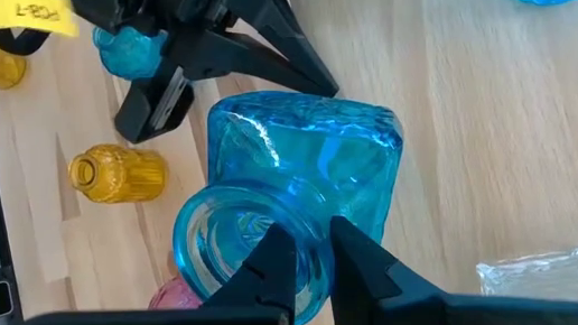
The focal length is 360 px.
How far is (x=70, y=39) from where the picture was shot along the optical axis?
1.545ft

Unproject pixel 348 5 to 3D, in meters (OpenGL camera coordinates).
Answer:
(0.035, 0.093, -0.219)

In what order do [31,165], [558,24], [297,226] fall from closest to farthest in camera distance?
[297,226]
[558,24]
[31,165]

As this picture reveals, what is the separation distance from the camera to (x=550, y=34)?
0.19 m

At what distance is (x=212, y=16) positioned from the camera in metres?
0.19

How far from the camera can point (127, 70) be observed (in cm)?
34.3

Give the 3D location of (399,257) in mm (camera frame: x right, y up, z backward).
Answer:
(61, -52, -202)

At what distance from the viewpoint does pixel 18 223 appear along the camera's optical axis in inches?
18.79

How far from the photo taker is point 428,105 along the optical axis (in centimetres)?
20.3

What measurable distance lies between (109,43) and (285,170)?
11.40 inches

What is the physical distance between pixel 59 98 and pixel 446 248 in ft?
1.62

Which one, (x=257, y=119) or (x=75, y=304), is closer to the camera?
(x=257, y=119)

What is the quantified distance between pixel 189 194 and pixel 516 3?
33.5cm

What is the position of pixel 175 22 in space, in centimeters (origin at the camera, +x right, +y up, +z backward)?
(-5.8, 7.1, -18.5)

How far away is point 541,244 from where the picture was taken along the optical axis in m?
0.18

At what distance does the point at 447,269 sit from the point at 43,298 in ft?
1.65

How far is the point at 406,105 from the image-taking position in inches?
8.13

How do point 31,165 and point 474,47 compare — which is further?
point 31,165

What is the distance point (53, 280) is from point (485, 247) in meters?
0.50

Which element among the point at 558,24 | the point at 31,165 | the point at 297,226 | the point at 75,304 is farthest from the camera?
the point at 31,165

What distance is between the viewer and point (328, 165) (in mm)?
111

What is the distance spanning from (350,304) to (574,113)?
0.570 feet

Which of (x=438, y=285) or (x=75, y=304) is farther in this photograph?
(x=75, y=304)
